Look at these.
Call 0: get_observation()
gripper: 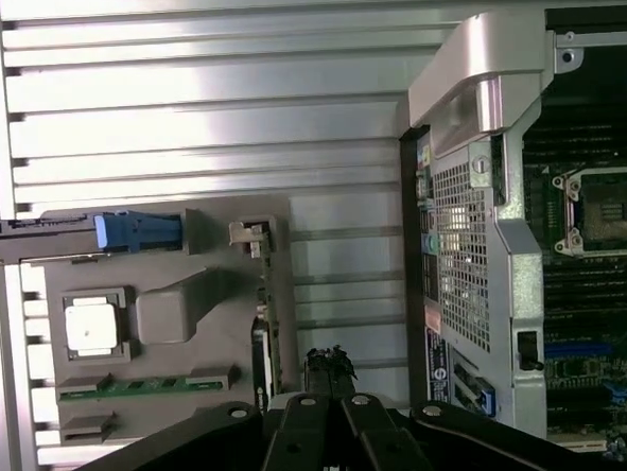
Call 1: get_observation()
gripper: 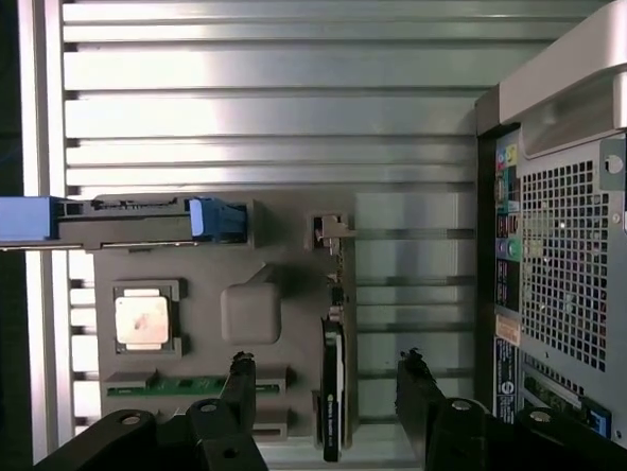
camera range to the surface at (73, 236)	197mm
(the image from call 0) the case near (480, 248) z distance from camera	242mm
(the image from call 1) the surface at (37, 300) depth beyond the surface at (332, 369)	77mm
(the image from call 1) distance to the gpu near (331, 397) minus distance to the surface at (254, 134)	-77mm
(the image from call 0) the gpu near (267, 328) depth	297mm
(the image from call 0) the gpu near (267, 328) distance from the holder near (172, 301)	89mm
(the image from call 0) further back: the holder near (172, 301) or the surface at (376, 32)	the surface at (376, 32)
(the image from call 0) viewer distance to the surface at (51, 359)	368mm
